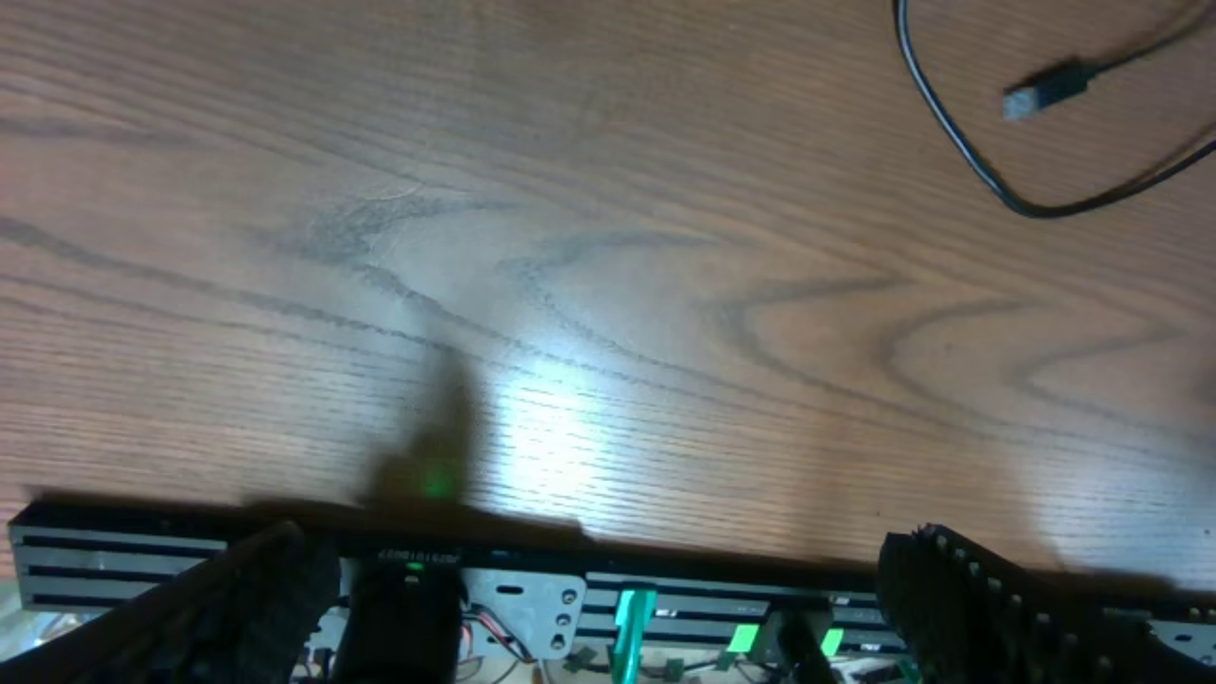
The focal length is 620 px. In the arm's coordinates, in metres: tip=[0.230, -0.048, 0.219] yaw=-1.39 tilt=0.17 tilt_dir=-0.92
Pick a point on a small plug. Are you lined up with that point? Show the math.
Small plug: pixel (1057, 84)
Where the gripper would land: (542, 238)
Offset right in the picture ≈ 0.258 m
Offset up in the picture ≈ 0.075 m
Picture right, in the arm's axes = (cos(yaw), sin(yaw)) = (cos(-1.39), sin(-1.39)) = (0.180, -0.984)
Picture up, in the arm's axes = (-sin(yaw), cos(yaw)) = (0.984, 0.180)
Move = offset right × picture right + offset up × picture up = 0.258 × (0.180, -0.984) + 0.075 × (0.984, 0.180) = (0.120, -0.240) m
Goal = tip + move = (0.230, -0.048) + (0.120, -0.240) = (0.350, -0.288) m
Length of the move = √(0.120² + (-0.240)²) = 0.268 m
Lined up (within 0.02 m)? 0.268 ≥ 0.02, so no
